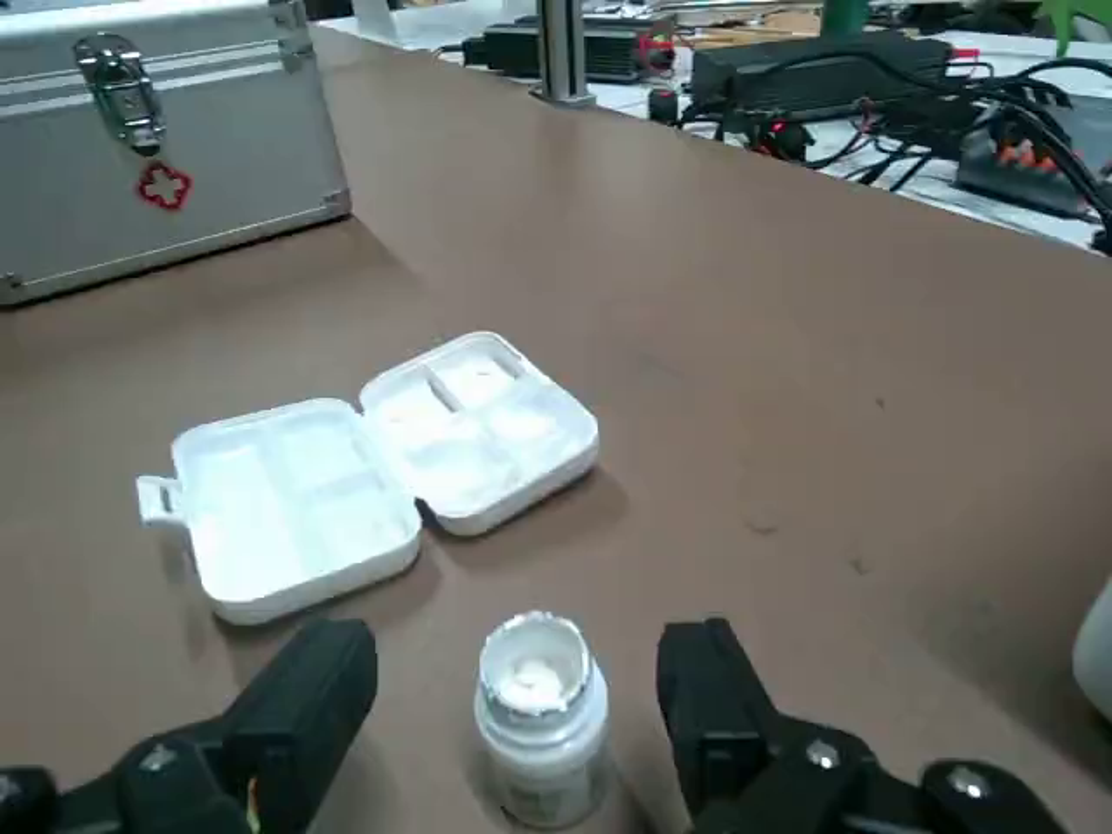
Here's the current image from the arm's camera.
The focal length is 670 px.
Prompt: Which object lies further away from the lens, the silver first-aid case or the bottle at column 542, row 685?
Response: The silver first-aid case is farther.

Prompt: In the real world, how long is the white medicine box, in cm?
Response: Best guess, 15.3 cm.

